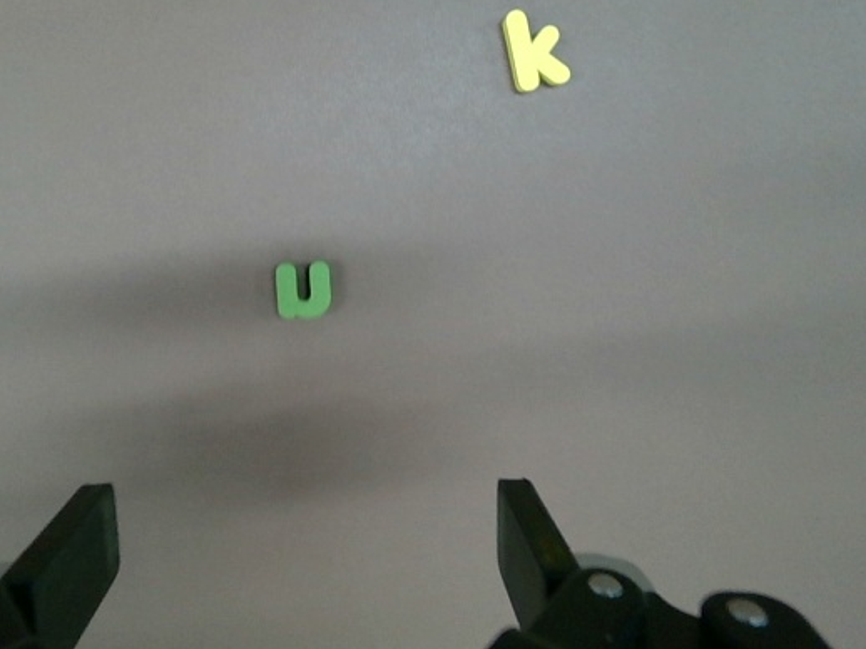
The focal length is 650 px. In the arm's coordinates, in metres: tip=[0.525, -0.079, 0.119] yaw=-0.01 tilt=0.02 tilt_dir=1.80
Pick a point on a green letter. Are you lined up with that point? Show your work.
Green letter: pixel (293, 306)
Where the gripper would land: (326, 362)
Gap right in the picture ~ -0.013 m
Gap up in the picture ~ 0.027 m
Picture right, in the arm's axes = (cos(yaw), sin(yaw)) = (cos(-0.01), sin(-0.01)) = (1.000, -0.010)
Picture up, in the arm's axes = (-sin(yaw), cos(yaw)) = (0.010, 1.000)
Move = gap right * picture right + gap up * picture up = -0.013 * (1.000, -0.010) + 0.027 * (0.010, 1.000) = (-0.013, 0.027) m
Goal = tip + move = (0.525, -0.079) + (-0.013, 0.027) = (0.512, -0.052) m
Length of the move = sqrt((-0.013)**2 + 0.027**2) = 0.030 m
Lined up (within 0.02 m)? 0.030 >= 0.02, so no
